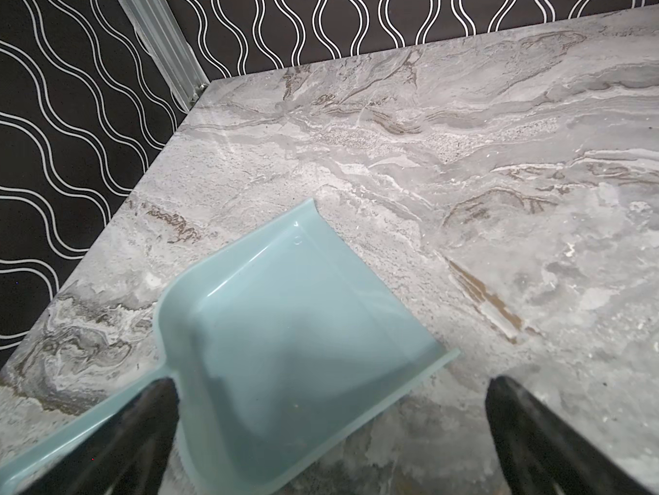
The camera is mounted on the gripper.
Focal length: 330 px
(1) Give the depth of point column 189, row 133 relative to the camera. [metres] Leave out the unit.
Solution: 0.345
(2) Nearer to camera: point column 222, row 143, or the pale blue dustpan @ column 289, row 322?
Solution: pale blue dustpan @ column 289, row 322
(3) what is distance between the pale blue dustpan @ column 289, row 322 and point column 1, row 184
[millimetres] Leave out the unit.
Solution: 274
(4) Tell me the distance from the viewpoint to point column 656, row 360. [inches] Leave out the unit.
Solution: 5.4
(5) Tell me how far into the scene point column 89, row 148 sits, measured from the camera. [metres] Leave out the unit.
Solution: 0.336
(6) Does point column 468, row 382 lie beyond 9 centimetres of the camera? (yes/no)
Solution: yes
